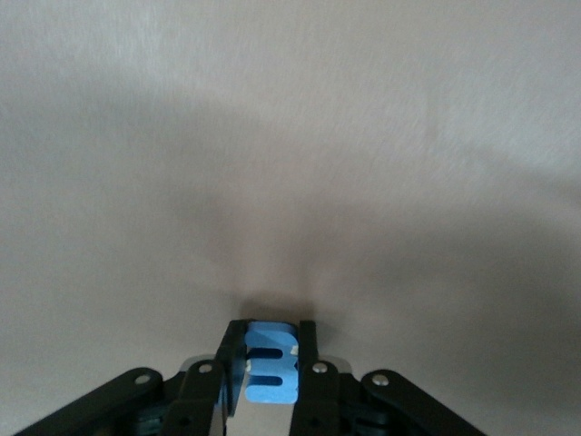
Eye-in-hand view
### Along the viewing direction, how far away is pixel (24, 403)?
Looks like 0.172 m.

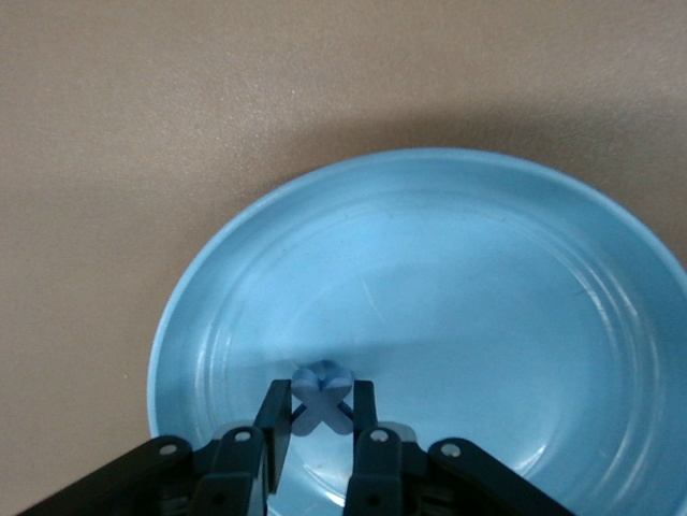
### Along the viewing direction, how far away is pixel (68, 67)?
Looks like 0.149 m.

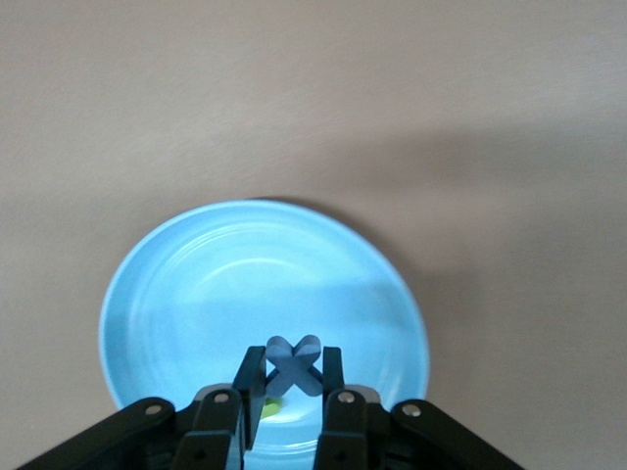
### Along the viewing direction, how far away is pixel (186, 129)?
Looks like 0.227 m.

